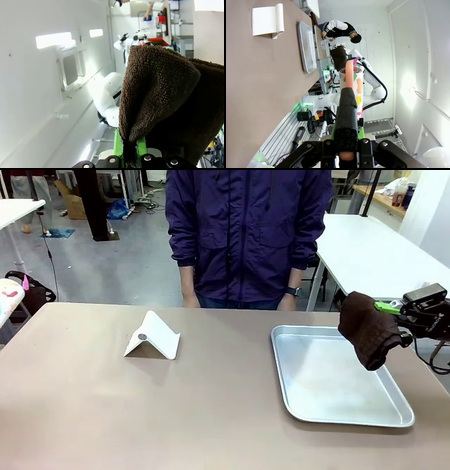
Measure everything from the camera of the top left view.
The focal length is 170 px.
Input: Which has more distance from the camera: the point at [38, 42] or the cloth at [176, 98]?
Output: the point at [38, 42]
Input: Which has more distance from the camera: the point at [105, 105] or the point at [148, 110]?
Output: the point at [105, 105]
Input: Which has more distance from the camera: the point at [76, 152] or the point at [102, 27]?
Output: the point at [102, 27]
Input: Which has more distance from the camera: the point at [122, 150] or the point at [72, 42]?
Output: the point at [72, 42]
